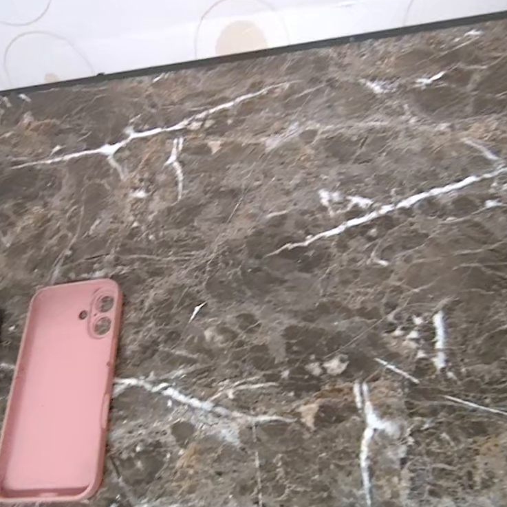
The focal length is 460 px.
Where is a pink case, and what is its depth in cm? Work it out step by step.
Location: (62, 391)
Edge pixels: (44, 501), (71, 282)
Span in the image = √((71 − 44)² + (501 − 282)²) = 221 px
Physical span ≈ 15.3 cm
Depth = focal length × physical span ÷ span in the image = 460 × 15.3 ÷ 221 = 31.8 cm
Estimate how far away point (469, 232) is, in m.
0.340
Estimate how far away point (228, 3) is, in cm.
47.0
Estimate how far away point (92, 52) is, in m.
0.513
